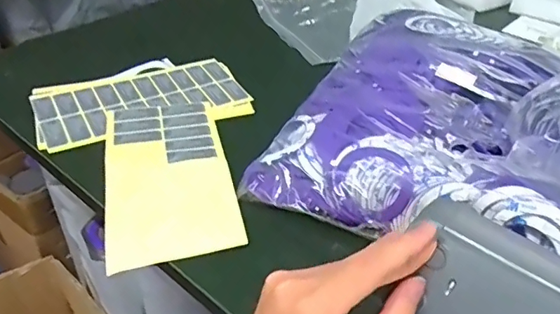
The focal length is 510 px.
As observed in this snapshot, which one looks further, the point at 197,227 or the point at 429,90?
the point at 197,227

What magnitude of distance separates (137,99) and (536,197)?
1.299 feet

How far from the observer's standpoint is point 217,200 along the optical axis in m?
0.557

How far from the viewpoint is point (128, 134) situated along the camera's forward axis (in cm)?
49.7

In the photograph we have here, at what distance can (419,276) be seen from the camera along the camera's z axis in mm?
293

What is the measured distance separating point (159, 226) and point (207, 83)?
17.1 cm

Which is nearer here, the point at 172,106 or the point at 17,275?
the point at 172,106

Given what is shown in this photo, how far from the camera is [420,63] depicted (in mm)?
492

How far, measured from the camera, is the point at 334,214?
0.395 m

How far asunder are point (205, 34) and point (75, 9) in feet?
1.661

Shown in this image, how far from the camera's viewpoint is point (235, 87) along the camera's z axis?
579 mm

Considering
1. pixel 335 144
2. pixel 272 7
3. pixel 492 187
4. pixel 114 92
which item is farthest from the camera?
pixel 272 7

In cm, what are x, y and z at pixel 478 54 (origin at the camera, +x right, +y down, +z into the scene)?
(19.8, -10.3, 50.7)

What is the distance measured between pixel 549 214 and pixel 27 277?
0.603 meters

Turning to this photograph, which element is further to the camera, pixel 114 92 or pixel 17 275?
pixel 17 275

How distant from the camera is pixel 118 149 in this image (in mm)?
483

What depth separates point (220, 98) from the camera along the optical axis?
0.558 metres

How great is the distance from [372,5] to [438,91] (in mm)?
354

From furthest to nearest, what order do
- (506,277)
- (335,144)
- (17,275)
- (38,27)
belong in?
(38,27), (17,275), (335,144), (506,277)

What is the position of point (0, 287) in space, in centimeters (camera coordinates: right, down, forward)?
(-34.8, 16.2, 63.2)

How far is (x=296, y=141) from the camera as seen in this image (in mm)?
436

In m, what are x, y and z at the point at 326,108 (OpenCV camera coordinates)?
(0.042, -0.043, 0.460)

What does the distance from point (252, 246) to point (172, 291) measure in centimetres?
14.0
